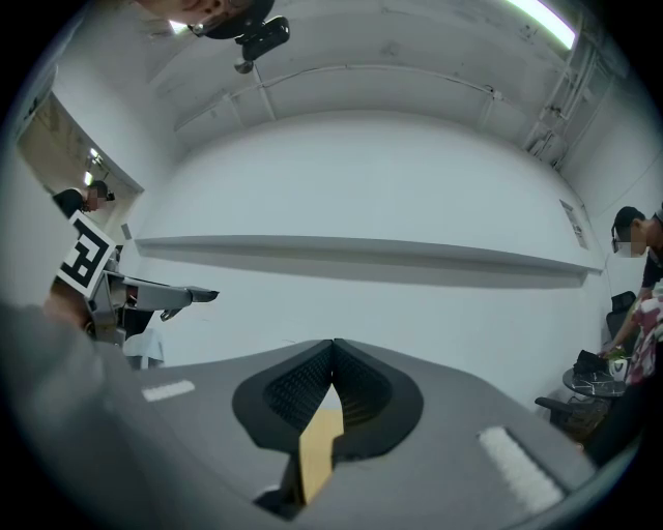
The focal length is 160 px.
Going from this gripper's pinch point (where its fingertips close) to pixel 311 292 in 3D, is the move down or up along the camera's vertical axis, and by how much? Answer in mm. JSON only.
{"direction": "down", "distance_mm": 101}

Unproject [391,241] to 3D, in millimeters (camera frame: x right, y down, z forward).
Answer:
(265, -96, 687)

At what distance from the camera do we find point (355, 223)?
2.375ft

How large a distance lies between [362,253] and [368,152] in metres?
0.709

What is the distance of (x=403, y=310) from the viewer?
0.706m

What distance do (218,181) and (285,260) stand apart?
98.3 centimetres

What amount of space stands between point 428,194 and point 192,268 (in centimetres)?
167.2

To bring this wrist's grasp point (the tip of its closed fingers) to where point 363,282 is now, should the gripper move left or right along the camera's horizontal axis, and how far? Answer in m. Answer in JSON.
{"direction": "right", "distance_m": 0.159}

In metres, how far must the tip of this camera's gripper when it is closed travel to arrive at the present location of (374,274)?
0.715

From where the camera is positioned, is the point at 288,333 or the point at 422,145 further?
the point at 422,145

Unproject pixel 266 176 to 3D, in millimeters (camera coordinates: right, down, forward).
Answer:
(-462, -600, 958)

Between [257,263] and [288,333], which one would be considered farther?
[257,263]

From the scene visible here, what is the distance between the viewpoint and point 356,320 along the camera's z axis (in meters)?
0.717

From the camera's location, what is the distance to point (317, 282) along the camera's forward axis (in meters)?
0.810

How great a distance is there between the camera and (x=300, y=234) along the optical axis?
735 mm

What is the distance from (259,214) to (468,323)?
1.282 metres

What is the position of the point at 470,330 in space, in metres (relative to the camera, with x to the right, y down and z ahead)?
(0.708, 0.351, 0.612)

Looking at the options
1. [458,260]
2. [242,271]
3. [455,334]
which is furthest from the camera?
[242,271]

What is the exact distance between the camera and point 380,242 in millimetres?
709

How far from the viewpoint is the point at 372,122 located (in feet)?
3.617

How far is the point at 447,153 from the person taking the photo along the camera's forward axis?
2.845 feet

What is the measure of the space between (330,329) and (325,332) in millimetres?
29

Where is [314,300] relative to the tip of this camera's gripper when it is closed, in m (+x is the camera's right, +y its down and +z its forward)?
(-0.088, 0.141, 0.669)

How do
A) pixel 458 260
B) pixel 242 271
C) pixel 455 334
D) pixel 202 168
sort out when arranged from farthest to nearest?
pixel 202 168
pixel 242 271
pixel 458 260
pixel 455 334

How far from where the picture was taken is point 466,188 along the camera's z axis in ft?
2.410

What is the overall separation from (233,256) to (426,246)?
3.727 ft

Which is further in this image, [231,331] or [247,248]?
[247,248]
